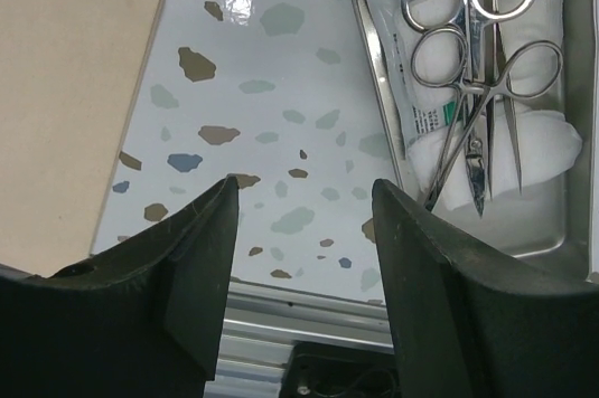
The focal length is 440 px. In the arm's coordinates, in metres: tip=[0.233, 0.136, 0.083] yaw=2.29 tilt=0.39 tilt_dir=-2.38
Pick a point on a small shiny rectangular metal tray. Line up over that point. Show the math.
Small shiny rectangular metal tray: at (540, 225)
Where the gripper would land: (309, 100)
Error right in the picture ≈ 0.134 m
Error up in the picture ≈ -0.080 m
Picture right, in the arm's axes = (cos(yaw), sin(yaw)) = (cos(2.29), sin(2.29)) = (-0.659, 0.752)
Picture up, in the arm's axes = (-sin(yaw), cos(yaw)) = (-0.752, -0.659)
Move = error right × picture right + error up × picture up = 0.134 × (-0.659, 0.752) + (-0.080) × (-0.752, -0.659) = (-0.028, 0.153) m
New position = tip + move = (0.233, 0.136) + (-0.028, 0.153) = (0.205, 0.289) m
Distance to move = √((-0.028)² + 0.153²) = 0.156 m
Lined up before the move (within 0.02 m)? 0.156 ≥ 0.02, so no
